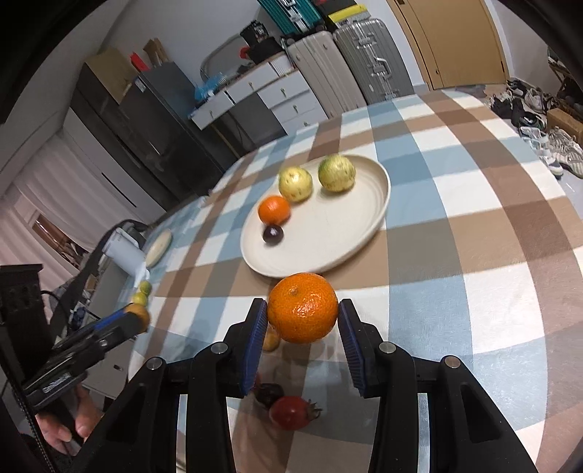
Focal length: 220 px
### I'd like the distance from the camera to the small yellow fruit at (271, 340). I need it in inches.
7.9

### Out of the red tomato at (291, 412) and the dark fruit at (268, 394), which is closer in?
red tomato

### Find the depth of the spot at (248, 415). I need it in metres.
0.172

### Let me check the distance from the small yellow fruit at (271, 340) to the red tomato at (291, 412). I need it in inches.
3.0

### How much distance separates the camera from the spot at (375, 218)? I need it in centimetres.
23.3

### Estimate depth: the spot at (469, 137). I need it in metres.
0.236

